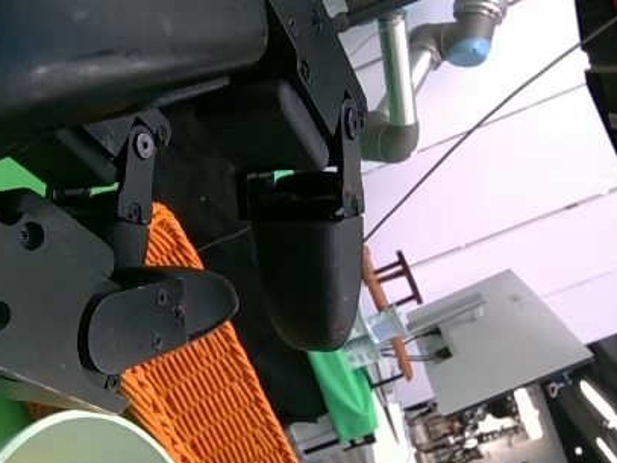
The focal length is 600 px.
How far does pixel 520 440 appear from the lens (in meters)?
4.824

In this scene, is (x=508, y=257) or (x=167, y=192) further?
(x=508, y=257)

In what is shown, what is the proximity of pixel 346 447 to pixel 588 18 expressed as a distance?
3523 mm

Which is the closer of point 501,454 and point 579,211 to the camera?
point 579,211

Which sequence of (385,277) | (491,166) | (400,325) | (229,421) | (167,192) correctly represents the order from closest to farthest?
(229,421), (167,192), (400,325), (385,277), (491,166)

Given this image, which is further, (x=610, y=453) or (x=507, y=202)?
(x=610, y=453)

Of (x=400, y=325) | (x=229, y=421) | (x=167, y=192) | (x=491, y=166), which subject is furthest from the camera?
(x=491, y=166)

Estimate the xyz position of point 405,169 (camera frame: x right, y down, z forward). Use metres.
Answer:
(0.322, -0.209, 2.002)

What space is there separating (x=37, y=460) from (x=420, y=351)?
57.97 inches

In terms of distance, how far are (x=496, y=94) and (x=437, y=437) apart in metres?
3.544

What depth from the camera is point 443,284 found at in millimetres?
2189

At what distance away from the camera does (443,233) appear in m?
2.105

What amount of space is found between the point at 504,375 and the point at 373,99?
0.924 m

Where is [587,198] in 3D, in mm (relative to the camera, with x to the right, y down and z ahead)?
(971, -117, 2102)

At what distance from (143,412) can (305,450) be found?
839 millimetres

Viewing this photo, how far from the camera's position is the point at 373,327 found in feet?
3.584

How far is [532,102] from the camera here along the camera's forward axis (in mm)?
1957

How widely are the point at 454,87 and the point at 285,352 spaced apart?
122.4cm

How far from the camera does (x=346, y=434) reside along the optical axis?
3.498 feet

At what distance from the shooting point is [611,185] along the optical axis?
209.6 centimetres

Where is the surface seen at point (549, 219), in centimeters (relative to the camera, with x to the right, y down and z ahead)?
(84.6, -4.4, 212.2)

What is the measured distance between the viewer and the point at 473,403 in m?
1.367

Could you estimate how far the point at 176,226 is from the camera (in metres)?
0.514
